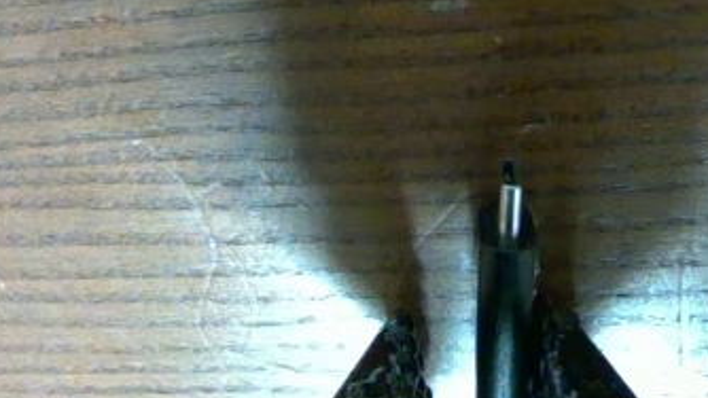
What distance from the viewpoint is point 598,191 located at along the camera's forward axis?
79mm

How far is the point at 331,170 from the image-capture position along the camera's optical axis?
8.7 cm

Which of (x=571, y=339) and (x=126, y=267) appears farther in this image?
(x=126, y=267)

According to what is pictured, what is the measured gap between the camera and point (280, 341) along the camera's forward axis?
0.10 metres

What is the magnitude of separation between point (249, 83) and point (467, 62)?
0.086 ft

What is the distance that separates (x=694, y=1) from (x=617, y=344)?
4.7cm

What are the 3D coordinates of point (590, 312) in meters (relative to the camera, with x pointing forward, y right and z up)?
(0.088, 0.031, -0.015)

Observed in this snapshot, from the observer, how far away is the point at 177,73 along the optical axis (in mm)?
85

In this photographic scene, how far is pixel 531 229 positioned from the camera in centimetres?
8.2

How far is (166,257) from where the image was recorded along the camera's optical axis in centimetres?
10.0

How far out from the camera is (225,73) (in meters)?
0.08

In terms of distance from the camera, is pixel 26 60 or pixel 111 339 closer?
pixel 26 60

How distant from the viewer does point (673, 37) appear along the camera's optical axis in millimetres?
68

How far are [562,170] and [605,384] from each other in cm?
2.4

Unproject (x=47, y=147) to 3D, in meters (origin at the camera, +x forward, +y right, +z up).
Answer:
(0.095, -0.039, 0.007)

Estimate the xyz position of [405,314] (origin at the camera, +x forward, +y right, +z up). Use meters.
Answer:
(0.095, 0.007, -0.016)

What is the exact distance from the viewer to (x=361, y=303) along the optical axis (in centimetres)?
9.6

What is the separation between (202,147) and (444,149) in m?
0.03

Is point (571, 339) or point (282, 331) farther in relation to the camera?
point (282, 331)

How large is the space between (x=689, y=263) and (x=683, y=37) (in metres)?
0.03

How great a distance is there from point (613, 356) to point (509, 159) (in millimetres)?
33
